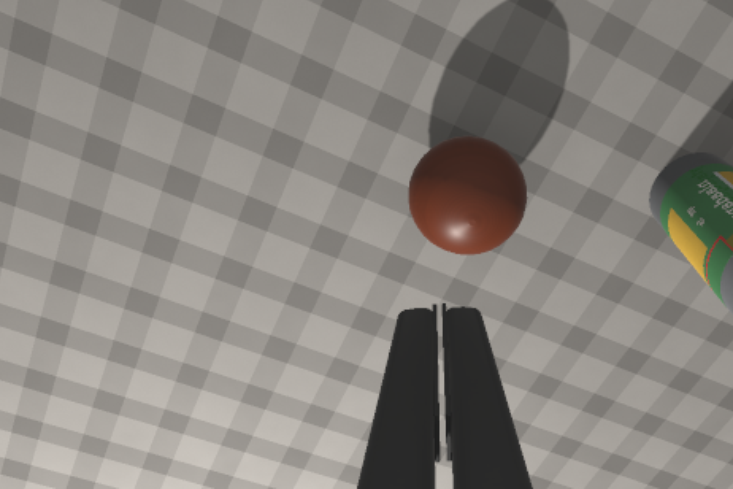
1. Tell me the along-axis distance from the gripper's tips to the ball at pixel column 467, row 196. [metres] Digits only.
0.120
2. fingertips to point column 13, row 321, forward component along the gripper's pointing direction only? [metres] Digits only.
0.167
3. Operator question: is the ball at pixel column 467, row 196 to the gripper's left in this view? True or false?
false
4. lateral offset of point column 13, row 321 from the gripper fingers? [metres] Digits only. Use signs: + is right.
-0.221
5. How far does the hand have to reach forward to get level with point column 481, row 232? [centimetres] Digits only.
11.8
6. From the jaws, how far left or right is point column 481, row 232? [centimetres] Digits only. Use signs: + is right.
1.9
